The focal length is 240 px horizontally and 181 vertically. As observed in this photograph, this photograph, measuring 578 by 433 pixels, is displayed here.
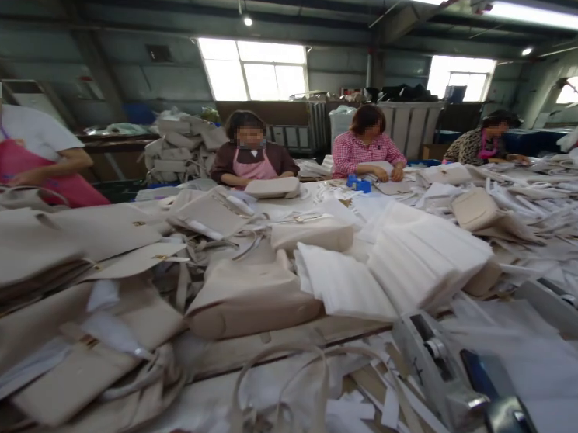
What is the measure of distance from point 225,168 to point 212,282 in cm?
116.1

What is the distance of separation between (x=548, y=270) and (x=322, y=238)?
718mm

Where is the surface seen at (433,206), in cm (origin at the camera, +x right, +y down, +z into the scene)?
(62.3, -5.4, 93.9)

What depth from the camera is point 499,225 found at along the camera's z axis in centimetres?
66.1

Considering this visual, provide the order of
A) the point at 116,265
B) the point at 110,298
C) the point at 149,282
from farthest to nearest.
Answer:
the point at 149,282
the point at 116,265
the point at 110,298

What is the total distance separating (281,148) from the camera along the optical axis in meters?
1.57

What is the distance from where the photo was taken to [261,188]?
4.258 ft

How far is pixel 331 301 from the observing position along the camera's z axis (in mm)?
506

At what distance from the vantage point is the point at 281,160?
162.6 cm

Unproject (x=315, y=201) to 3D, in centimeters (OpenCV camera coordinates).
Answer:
(14.5, -11.1, 131.2)

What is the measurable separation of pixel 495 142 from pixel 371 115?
1331 millimetres

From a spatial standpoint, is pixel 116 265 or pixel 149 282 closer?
pixel 116 265

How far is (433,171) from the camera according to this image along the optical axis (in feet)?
3.90

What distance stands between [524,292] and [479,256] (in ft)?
0.82

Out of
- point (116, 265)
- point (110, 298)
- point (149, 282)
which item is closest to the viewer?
point (110, 298)

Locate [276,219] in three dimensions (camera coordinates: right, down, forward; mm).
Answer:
(-47, 15, 1127)

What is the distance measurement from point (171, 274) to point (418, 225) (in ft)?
2.32

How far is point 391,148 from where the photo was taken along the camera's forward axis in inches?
61.52

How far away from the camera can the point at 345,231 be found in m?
0.81

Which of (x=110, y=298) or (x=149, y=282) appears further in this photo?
(x=149, y=282)

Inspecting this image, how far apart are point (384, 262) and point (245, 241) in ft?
1.79

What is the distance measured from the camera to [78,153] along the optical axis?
1489mm
